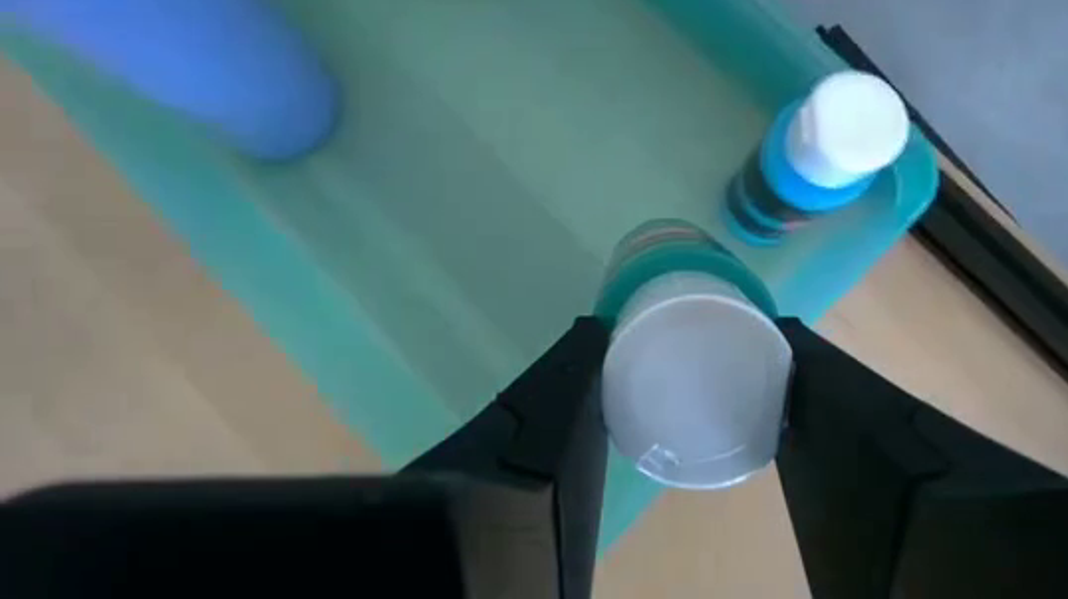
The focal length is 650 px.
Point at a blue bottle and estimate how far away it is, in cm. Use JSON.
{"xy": [836, 139], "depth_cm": 15.7}
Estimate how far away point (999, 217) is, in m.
0.253
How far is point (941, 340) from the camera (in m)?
0.260
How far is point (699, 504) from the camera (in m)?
0.244
